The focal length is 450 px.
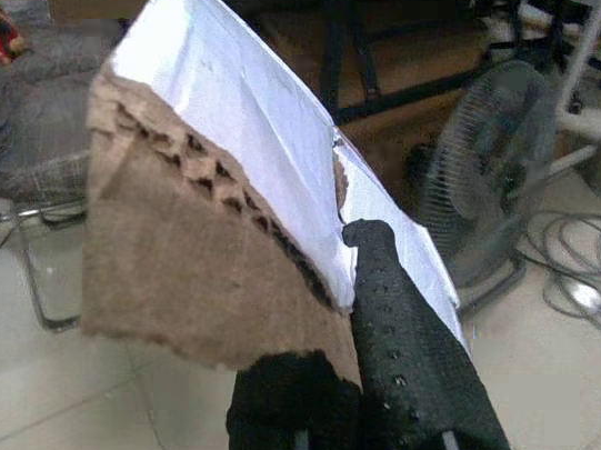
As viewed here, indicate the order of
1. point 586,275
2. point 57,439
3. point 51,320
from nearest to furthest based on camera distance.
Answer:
point 57,439
point 51,320
point 586,275

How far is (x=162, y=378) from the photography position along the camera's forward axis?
0.908 m

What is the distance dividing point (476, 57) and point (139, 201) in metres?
1.113

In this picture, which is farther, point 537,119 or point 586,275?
point 586,275

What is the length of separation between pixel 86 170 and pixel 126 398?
44.2cm

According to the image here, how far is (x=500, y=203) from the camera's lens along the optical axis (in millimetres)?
843

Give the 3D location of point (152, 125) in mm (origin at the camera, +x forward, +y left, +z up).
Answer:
(67, 22, 15)

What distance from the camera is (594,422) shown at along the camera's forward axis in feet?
2.843

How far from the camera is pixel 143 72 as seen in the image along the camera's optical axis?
0.234 feet

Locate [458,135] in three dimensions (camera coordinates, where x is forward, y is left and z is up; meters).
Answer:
(0.742, -0.259, 0.148)

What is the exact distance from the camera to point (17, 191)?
2.433ft

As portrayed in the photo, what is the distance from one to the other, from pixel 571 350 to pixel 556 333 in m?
0.043

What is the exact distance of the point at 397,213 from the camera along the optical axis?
140mm

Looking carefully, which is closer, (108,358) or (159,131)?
(159,131)

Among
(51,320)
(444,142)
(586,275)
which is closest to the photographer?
(444,142)

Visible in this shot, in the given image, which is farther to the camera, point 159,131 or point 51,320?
point 51,320

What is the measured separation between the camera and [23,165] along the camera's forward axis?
2.466 ft

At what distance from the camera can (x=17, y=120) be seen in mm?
851

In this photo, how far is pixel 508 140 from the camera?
0.842 m

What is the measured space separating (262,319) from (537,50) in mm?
1087

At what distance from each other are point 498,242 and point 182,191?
2.998 ft

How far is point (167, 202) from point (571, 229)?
4.573 feet

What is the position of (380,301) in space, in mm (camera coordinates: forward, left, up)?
(73, -13, -12)
